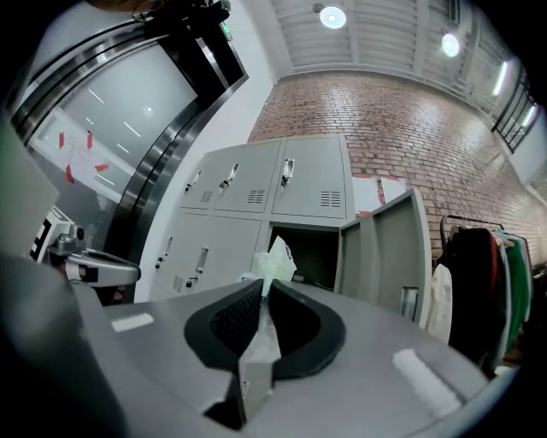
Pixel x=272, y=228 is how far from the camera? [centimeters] 47.1
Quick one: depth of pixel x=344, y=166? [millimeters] 460
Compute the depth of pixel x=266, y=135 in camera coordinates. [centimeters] 130.5
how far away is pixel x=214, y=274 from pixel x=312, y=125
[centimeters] 154.9
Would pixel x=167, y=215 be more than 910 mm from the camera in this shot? No.
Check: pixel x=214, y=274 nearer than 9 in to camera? No.
